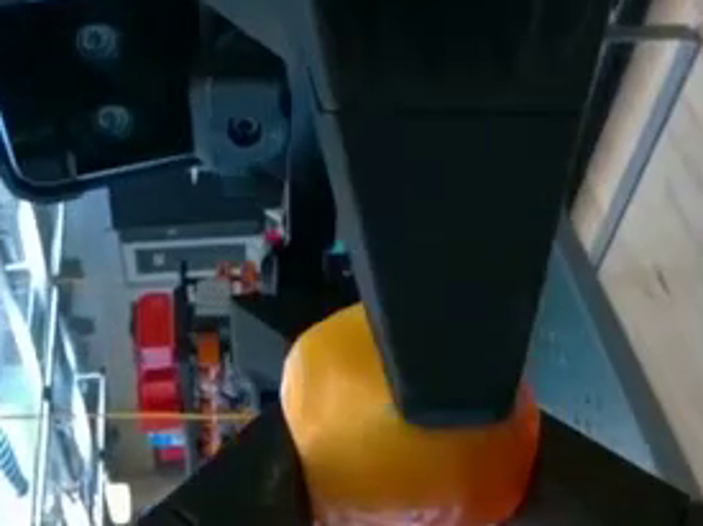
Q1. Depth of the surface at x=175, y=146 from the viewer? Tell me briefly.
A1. The depth is 17.9 centimetres.

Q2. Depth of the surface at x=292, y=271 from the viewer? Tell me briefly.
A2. The depth is 18.4 centimetres.

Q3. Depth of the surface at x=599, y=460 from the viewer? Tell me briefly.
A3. The depth is 8.4 centimetres.

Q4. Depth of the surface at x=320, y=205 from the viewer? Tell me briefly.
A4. The depth is 17.3 centimetres.

